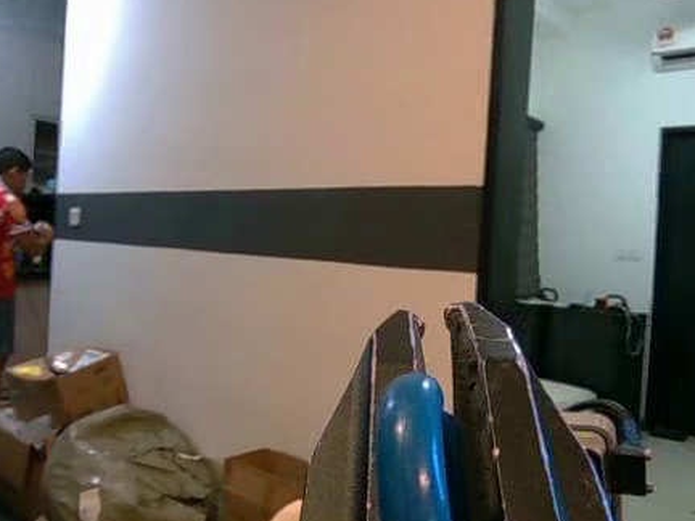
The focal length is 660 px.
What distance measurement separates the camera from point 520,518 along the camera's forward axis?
0.066 metres

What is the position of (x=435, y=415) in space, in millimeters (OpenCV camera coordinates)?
(10, 17, 71)

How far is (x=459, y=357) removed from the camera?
92 millimetres

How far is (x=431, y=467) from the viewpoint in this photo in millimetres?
67

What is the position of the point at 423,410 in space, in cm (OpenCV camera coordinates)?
(0.8, 1.6, 7.1)

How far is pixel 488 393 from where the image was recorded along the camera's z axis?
0.259ft

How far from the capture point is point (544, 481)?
0.069 metres

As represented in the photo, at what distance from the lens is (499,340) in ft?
0.297

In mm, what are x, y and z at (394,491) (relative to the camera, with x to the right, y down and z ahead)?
(5, 23, 66)

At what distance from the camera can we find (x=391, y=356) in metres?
0.088

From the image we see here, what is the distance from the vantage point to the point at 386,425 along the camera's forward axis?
0.235 ft

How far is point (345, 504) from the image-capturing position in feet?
0.234
